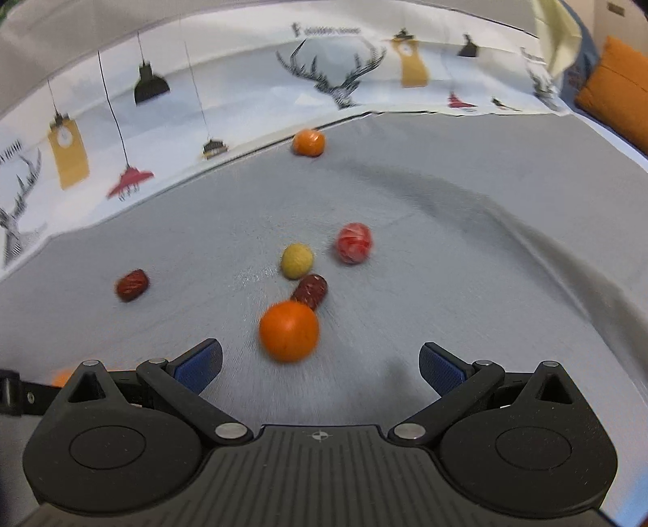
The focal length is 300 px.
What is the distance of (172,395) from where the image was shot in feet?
0.225

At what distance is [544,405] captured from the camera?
0.055 metres

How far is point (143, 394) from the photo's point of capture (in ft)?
0.248

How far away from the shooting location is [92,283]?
9.41 inches

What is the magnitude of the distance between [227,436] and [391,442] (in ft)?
0.113

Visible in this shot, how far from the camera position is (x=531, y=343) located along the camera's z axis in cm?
16.7

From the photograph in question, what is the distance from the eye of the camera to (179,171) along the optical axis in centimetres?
36.1

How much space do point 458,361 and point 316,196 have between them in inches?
9.01

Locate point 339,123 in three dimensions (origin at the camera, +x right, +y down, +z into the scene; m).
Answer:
(0.026, -0.213, 0.398)

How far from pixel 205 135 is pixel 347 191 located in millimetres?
256

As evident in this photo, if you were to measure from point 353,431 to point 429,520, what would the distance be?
28 millimetres

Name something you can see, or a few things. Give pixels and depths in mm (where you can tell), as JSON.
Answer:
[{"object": "red fruit", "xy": [353, 243], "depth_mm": 225}, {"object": "orange cushion", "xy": [616, 89]}, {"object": "dark red date", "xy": [310, 291], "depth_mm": 204}, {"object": "orange fruit", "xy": [288, 331], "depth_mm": 170}, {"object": "yellow fruit", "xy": [297, 260], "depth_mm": 226}, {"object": "deer-print cloth", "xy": [243, 89], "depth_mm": 394}]

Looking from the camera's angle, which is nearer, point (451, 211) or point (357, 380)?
point (357, 380)

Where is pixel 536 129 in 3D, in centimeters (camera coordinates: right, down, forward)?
(41.2, -27.4, 42.5)

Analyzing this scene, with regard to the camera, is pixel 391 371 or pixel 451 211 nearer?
pixel 391 371

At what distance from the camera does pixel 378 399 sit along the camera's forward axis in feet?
0.522

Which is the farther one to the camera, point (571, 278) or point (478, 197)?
point (478, 197)

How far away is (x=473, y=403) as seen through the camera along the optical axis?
6.6 cm
